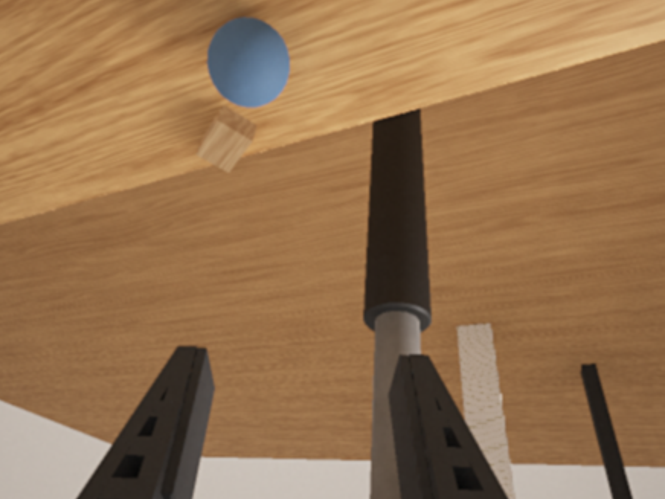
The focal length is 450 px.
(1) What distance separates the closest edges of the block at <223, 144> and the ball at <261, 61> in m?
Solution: Approximately 0.035m
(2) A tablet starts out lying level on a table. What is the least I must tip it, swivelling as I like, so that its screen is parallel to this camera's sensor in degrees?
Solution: Approximately 52 degrees
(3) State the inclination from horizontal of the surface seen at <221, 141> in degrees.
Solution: Approximately 0 degrees
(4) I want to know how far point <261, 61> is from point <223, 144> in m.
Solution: Approximately 0.106m
